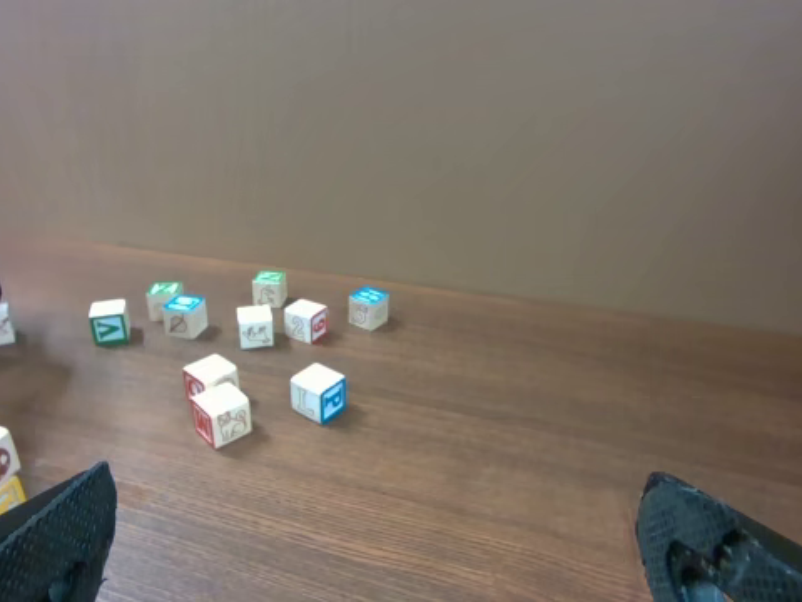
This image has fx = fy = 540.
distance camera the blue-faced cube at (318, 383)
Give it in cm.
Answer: I'd estimate 39.9 cm.
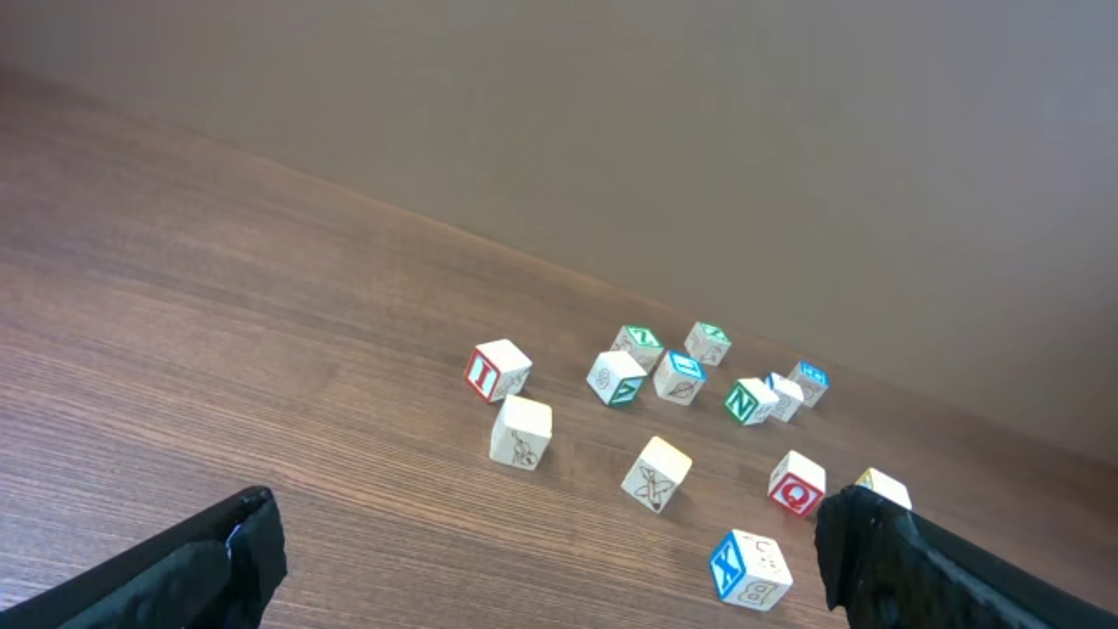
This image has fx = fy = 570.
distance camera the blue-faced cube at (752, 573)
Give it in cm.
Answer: I'd estimate 31.1 cm.
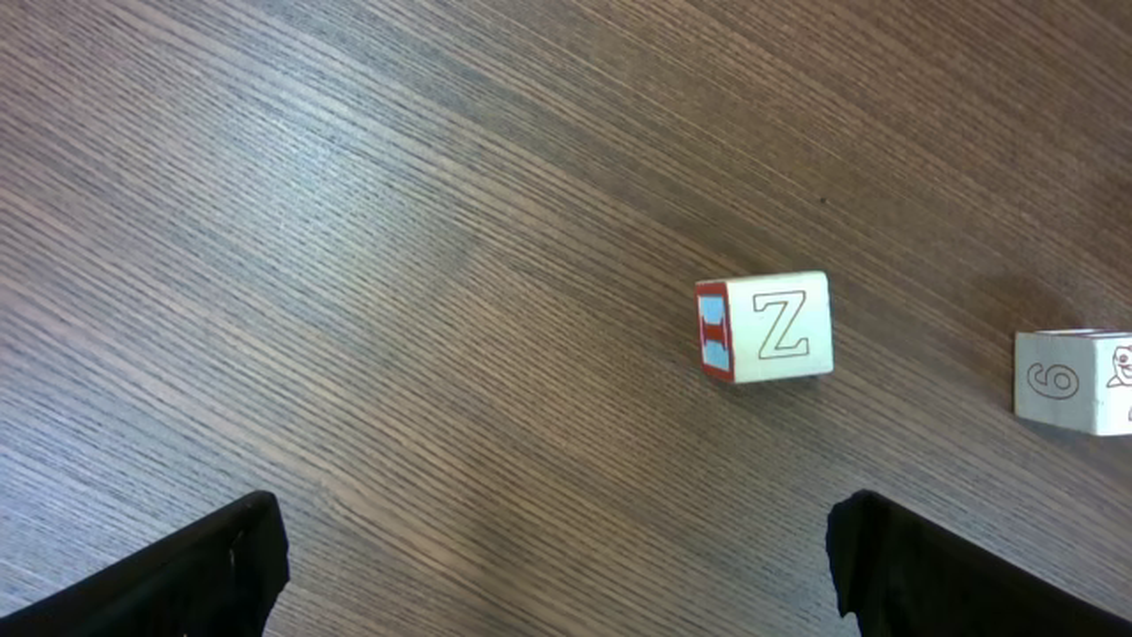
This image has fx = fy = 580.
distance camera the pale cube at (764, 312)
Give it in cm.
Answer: I'd estimate 16.3 cm.
